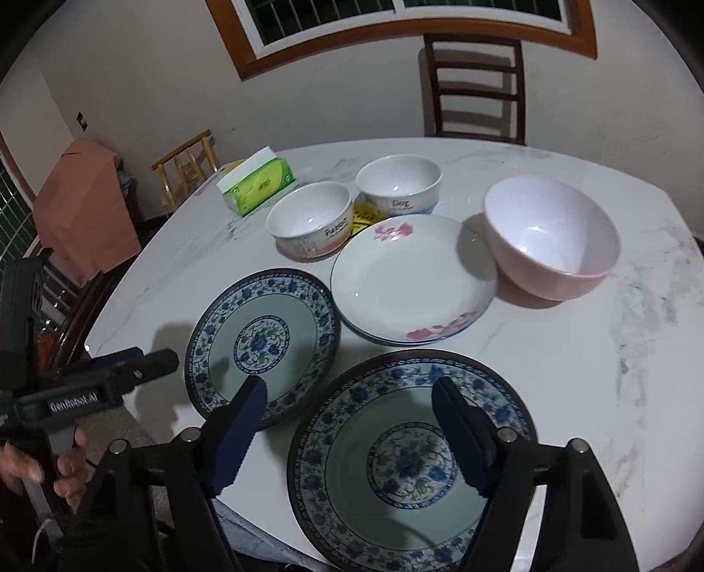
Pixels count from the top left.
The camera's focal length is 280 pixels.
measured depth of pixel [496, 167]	40.9 centimetres
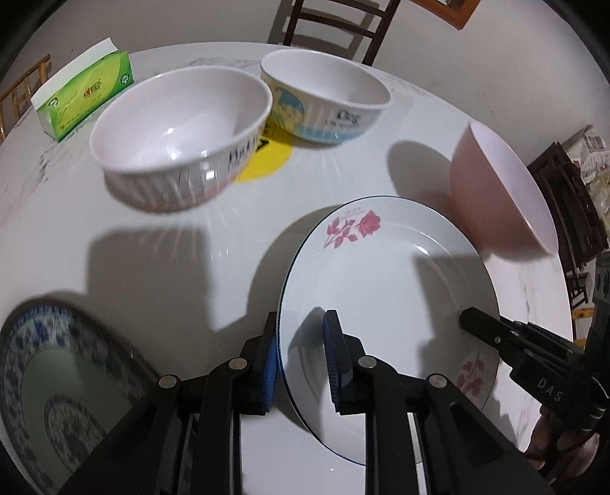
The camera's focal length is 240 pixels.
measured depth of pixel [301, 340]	11.0 centimetres
